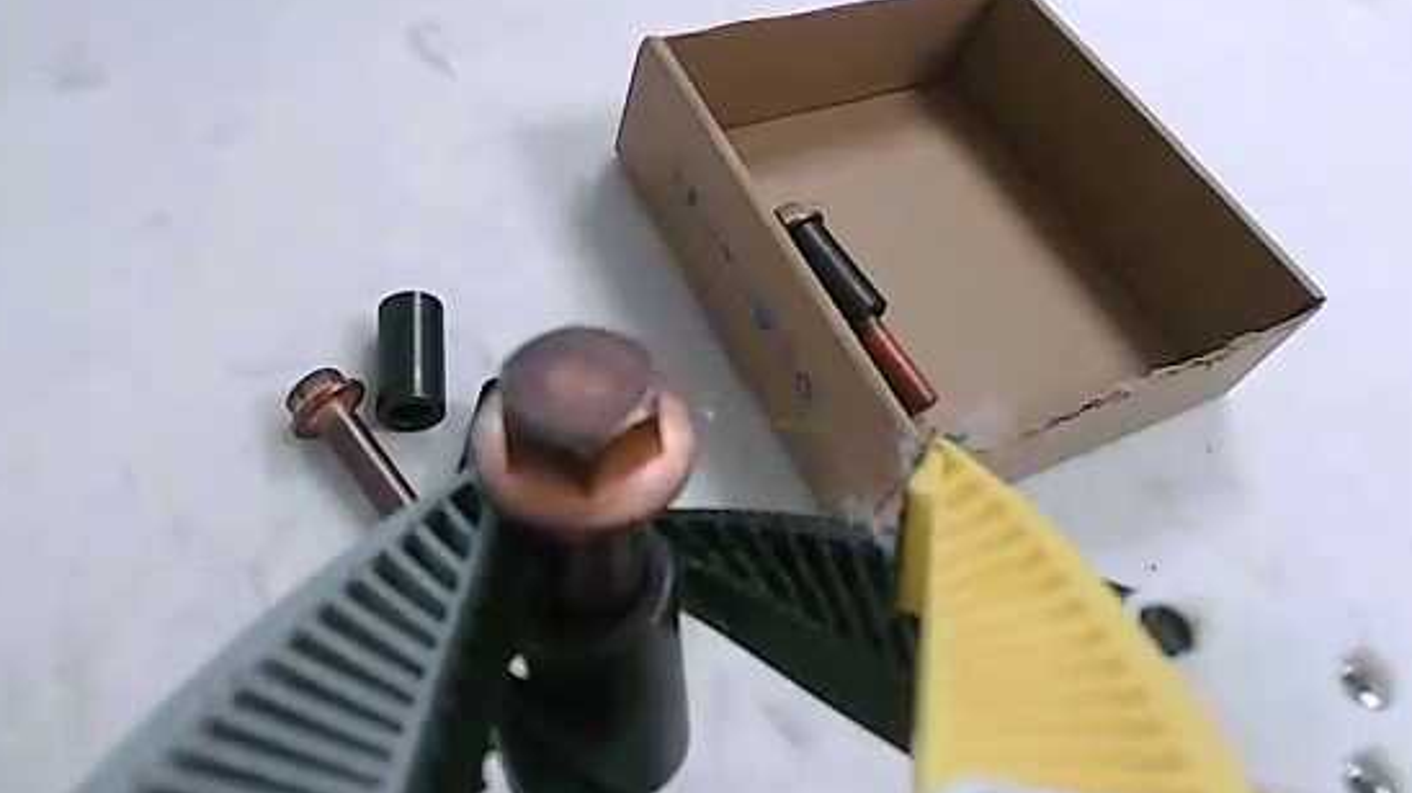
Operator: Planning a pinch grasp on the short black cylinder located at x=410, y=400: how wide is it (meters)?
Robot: 0.019 m
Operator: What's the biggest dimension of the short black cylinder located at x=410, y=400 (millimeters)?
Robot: 43 mm
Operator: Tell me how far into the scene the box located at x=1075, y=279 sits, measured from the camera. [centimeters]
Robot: 44.9 cm
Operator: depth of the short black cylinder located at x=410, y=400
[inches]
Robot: 13.3 in
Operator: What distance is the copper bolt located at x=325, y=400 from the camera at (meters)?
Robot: 0.336 m
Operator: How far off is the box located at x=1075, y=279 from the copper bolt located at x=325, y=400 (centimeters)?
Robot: 28.5 cm
